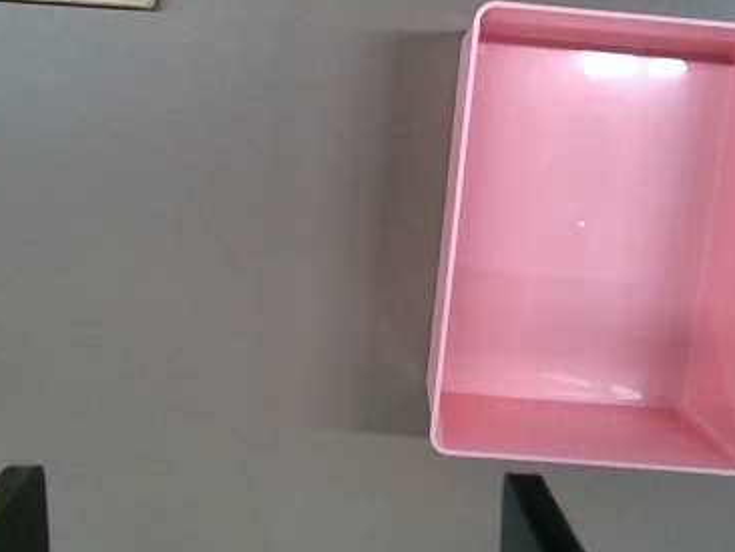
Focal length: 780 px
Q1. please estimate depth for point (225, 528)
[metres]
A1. 0.69 metres

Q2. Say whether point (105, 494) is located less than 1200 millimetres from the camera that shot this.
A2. Yes

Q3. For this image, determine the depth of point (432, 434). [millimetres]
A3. 566 millimetres

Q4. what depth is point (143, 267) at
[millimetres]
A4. 632 millimetres

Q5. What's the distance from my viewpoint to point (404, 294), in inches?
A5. 25 inches

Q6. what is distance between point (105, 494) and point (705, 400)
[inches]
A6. 20 inches

